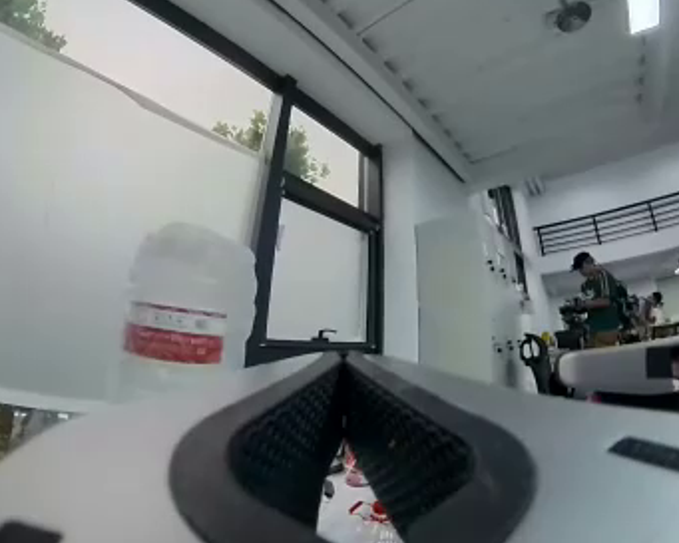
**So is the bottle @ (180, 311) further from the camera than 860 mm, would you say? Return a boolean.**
False

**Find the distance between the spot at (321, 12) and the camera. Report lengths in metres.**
About 1.241 m from the camera.

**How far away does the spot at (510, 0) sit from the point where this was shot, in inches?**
It's 45.1 in away.

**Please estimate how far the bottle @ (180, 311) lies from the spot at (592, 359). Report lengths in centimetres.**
My estimate is 57.3 cm.

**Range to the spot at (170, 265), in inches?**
The spot at (170, 265) sits about 20.2 in away.

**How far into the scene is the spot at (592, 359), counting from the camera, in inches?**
It's 6.5 in away.

